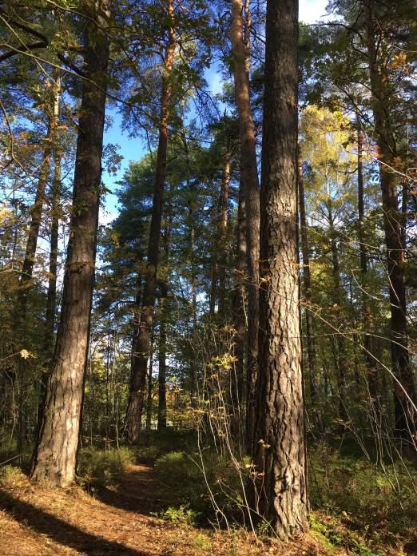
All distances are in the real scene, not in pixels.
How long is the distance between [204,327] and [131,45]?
431cm

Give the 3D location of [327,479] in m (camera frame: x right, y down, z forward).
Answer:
(1.51, 2.54, 4.83)

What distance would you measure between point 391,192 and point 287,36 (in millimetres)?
5262

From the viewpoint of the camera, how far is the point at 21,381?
7.41m

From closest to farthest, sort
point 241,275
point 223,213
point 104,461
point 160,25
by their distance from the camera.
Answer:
1. point 160,25
2. point 241,275
3. point 104,461
4. point 223,213

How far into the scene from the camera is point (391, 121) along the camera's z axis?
692 centimetres

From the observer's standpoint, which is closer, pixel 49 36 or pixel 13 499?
pixel 13 499

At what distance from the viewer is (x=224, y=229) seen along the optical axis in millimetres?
13766

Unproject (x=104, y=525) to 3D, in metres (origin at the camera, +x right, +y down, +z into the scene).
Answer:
(-1.12, 2.66, 4.13)

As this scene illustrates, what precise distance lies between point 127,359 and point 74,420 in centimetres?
444

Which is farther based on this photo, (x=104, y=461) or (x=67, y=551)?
(x=104, y=461)

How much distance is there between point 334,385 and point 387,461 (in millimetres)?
7018

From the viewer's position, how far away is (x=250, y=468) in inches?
145

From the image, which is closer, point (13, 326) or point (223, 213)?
point (13, 326)

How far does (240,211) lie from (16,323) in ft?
22.6

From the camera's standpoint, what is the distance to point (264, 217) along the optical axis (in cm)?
407

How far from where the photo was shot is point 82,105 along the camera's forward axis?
597cm

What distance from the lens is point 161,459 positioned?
297 inches

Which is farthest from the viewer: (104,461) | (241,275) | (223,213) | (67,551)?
(223,213)

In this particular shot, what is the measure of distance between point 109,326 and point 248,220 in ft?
14.0

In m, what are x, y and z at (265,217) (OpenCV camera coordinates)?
(0.61, -0.64, 4.07)

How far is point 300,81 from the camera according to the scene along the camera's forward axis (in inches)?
384

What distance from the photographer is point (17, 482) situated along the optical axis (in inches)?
188
